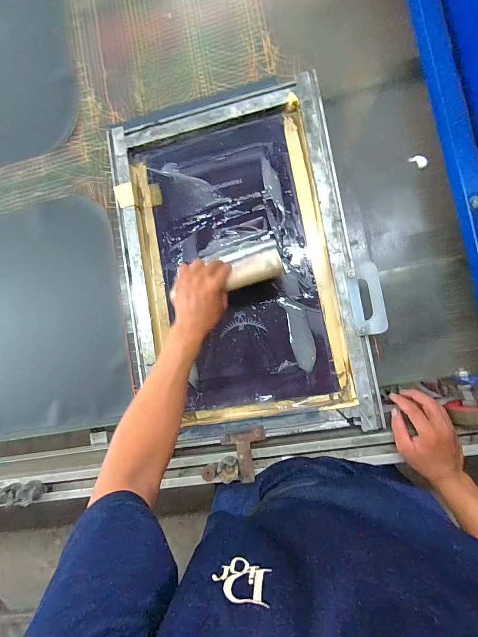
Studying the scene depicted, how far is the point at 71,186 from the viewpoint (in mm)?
668

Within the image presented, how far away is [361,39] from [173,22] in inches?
15.33

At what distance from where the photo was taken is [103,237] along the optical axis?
642mm

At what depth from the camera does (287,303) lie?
575mm

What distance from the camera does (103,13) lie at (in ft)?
2.191

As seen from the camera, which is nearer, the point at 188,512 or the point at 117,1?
the point at 188,512

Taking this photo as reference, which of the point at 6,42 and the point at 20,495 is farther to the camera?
the point at 6,42

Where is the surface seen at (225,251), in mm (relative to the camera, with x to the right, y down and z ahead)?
(-26, -132, 598)

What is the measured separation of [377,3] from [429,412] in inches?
27.72

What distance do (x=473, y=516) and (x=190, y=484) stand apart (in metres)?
0.435

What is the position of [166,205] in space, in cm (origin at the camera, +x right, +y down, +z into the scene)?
(-14.7, -23.1, 62.6)

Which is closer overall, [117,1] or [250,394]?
[250,394]

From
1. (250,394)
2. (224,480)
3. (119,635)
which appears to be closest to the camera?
(119,635)

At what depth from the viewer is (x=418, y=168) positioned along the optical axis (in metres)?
0.547

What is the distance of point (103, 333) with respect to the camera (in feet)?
2.097

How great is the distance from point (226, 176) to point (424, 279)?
41.7cm

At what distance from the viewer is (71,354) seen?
65.7cm

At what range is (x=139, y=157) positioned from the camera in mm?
628

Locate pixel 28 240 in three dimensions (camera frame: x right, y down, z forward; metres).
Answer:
(-0.463, -0.172, 0.672)

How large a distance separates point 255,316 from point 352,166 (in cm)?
33.1

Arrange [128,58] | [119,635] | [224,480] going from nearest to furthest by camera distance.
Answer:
[119,635]
[224,480]
[128,58]

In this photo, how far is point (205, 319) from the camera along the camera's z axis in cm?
46.2

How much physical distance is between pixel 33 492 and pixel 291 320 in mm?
599
